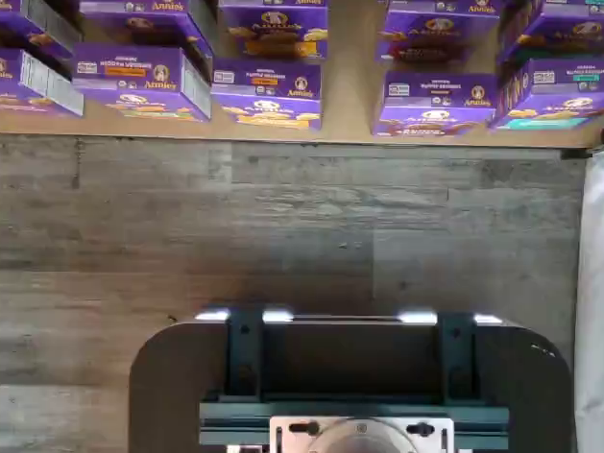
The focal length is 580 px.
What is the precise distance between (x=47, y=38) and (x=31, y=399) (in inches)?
23.89

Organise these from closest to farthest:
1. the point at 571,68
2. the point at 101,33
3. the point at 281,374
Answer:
the point at 281,374 → the point at 571,68 → the point at 101,33

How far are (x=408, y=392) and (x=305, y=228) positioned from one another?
0.40 metres

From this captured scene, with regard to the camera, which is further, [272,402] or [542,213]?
[542,213]

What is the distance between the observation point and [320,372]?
0.67 m

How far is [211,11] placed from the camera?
2.875 ft

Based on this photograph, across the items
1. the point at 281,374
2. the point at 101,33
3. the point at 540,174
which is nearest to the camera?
the point at 281,374

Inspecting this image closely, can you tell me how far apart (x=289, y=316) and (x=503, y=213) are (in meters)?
0.46

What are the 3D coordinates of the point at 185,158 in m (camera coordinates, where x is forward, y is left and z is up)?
(1.009, 0.201, 0.117)

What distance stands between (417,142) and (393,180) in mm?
87

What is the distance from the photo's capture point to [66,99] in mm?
882

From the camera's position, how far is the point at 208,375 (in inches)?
26.47

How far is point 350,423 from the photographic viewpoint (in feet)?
1.91

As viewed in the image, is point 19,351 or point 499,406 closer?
point 499,406

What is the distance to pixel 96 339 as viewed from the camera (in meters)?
1.02

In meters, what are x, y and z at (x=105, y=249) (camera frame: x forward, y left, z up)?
(1.016, 0.343, -0.039)

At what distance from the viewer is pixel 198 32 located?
81.1 centimetres

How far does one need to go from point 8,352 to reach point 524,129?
943mm

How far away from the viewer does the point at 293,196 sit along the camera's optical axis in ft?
3.28

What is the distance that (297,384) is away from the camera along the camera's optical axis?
666mm

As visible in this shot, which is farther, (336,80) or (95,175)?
(95,175)

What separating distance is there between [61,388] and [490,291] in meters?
0.76

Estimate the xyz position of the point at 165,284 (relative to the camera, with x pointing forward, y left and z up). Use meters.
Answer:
(1.011, 0.238, -0.101)
